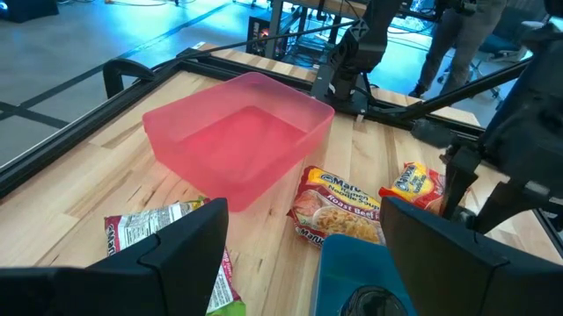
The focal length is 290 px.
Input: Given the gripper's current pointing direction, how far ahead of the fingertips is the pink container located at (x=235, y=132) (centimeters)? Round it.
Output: 39 cm
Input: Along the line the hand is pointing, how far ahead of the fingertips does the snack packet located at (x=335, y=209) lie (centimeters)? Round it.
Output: 20 cm
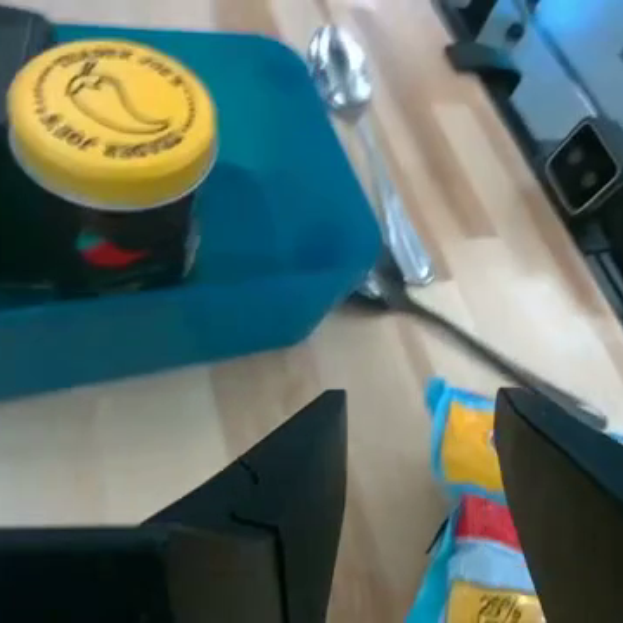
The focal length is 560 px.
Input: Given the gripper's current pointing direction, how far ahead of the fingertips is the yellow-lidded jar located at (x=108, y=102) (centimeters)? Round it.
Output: 5 cm
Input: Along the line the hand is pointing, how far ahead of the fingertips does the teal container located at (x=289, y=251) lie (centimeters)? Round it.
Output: 17 cm
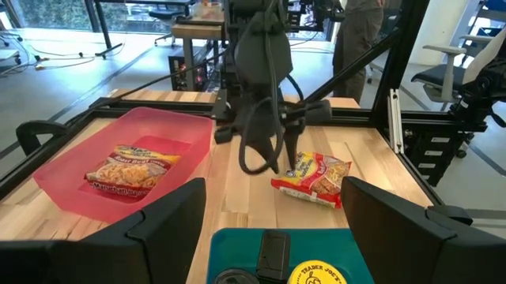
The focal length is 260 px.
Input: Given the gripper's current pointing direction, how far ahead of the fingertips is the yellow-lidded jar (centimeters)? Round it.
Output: 7 cm
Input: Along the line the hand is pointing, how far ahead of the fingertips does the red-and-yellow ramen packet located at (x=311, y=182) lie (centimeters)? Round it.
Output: 27 cm
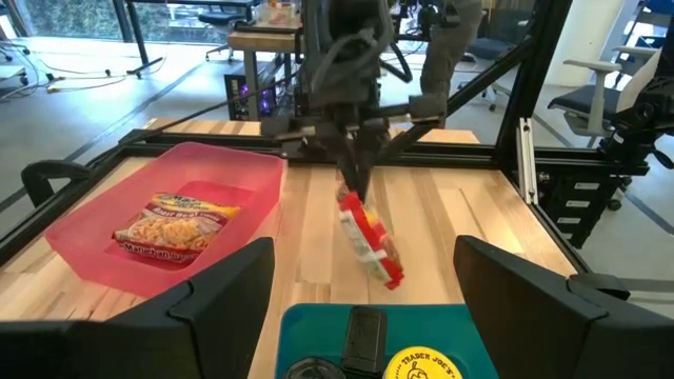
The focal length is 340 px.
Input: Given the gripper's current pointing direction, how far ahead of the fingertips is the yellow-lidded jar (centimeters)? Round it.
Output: 7 cm
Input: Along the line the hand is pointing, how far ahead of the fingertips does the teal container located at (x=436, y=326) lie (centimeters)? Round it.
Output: 16 cm
